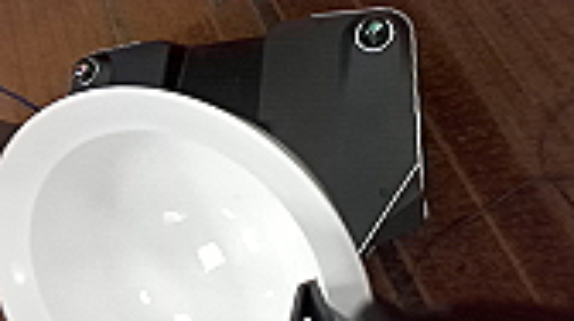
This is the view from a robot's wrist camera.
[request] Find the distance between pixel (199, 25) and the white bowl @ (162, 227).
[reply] 33.6 inches
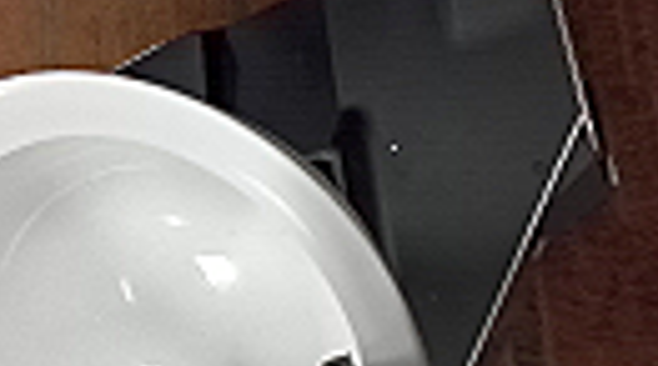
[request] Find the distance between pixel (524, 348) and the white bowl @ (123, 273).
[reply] 27.0 inches
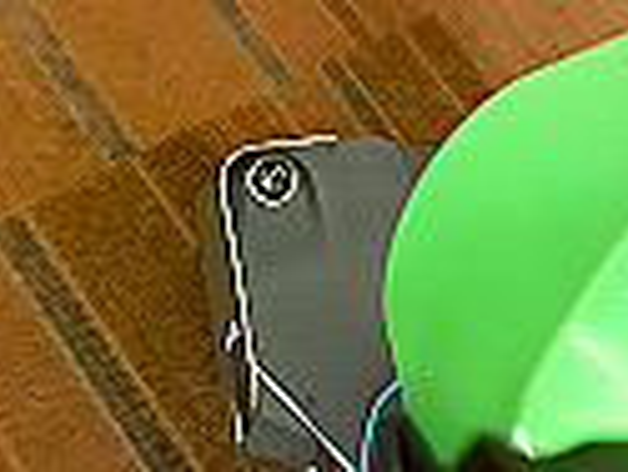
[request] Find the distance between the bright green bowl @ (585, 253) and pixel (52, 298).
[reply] 30.2 inches
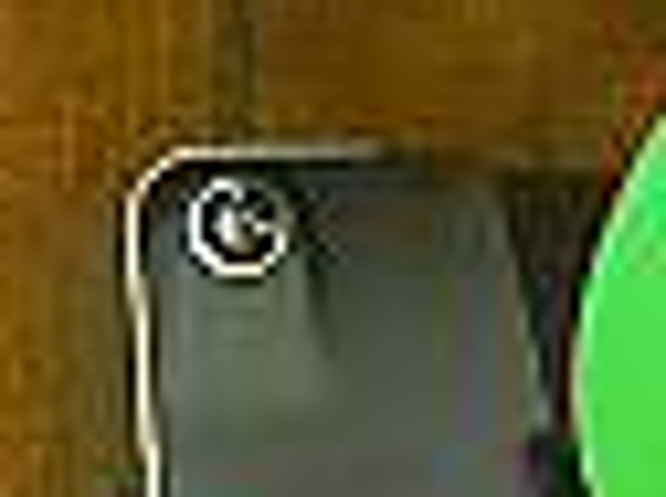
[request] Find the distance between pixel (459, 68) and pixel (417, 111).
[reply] 3.0 inches
